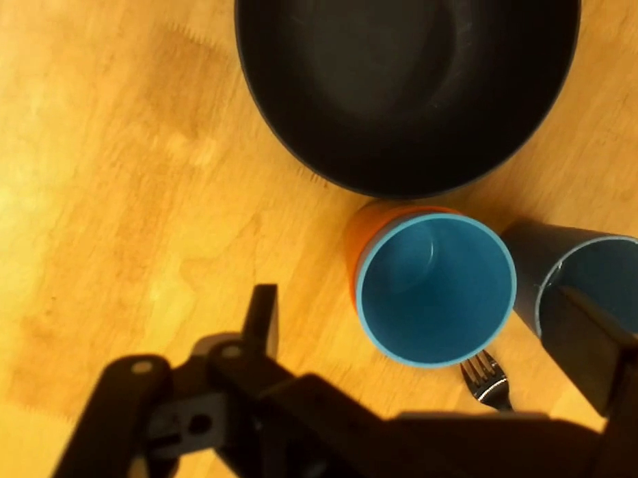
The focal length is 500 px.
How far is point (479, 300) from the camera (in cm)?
26.6
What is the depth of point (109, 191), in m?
0.31
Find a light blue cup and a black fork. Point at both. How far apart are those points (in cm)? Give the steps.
Light blue cup: pixel (434, 284), depth ≈ 31.5 cm
Black fork: pixel (486, 378), depth ≈ 36.3 cm
Gap in the image plane ≈ 8.6 cm
Depth gap = 36.3 - 31.5 = 4.8 cm
Distance = sqrt(gap in the image plane^2 + depth gap^2) = sqrt(8.6^2 + 4.8^2) = 9.8 cm
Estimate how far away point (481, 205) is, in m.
0.34
